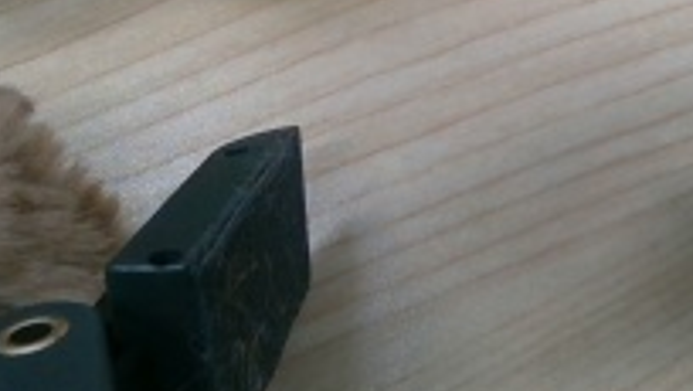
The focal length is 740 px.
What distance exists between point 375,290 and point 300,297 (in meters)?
0.010

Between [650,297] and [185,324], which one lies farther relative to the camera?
[650,297]

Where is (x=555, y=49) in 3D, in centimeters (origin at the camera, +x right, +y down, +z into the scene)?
(3.5, -2.5, 12.0)

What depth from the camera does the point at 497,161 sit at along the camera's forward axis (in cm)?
11.2

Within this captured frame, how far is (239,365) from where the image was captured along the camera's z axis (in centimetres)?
7.6

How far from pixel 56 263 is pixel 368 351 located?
0.134ft

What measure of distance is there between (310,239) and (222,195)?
0.035 m

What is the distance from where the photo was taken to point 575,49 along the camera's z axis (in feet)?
0.392

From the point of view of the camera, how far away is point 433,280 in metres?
0.106

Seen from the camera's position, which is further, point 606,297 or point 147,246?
point 606,297

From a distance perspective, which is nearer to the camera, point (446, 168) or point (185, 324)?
point (185, 324)

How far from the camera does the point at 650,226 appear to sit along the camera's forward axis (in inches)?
4.12

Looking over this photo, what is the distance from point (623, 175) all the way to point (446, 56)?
0.035m

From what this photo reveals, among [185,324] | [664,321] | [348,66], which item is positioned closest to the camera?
[185,324]

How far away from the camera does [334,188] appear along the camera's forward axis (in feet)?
0.375

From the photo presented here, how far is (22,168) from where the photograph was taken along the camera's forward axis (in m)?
0.086

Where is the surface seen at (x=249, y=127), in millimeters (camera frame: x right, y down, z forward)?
(-15, -11, 121)

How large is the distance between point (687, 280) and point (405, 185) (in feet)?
0.143

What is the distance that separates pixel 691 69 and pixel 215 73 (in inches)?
3.13

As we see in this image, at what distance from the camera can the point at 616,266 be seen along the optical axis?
10.3cm

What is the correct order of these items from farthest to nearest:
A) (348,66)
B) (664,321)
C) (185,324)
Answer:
(348,66), (664,321), (185,324)

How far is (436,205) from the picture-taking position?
0.111 metres

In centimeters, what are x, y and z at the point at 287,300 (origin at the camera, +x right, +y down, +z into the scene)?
(-0.7, 1.3, 9.6)
